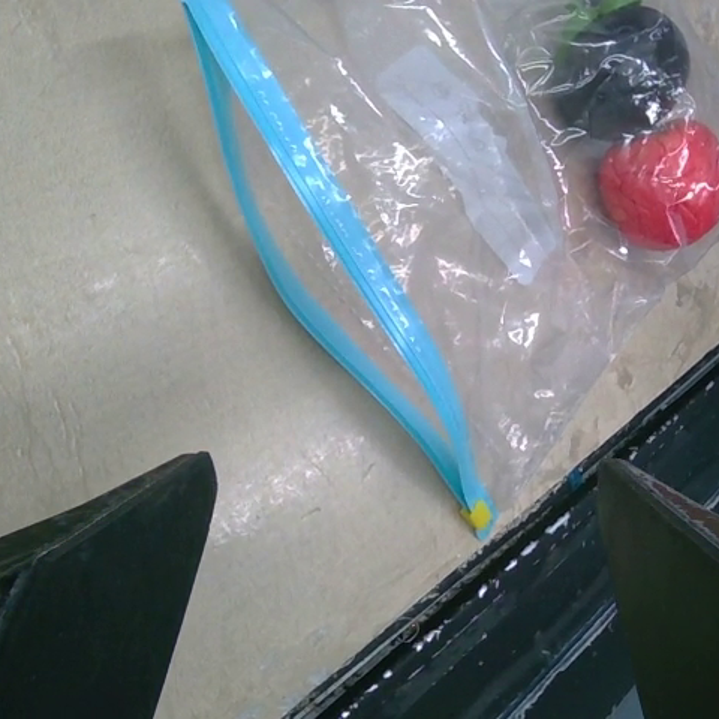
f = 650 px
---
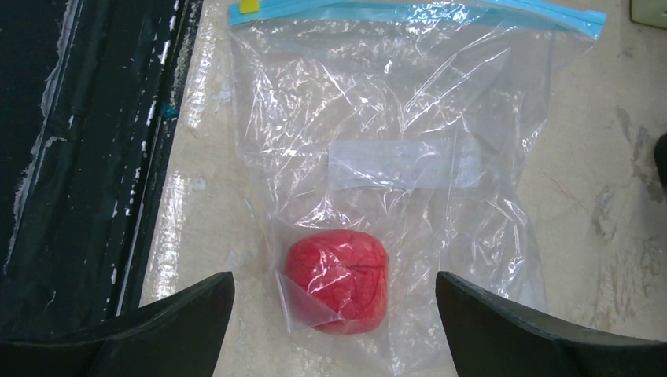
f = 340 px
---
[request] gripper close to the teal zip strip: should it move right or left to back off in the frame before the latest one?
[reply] right
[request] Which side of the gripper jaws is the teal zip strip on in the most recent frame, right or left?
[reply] right
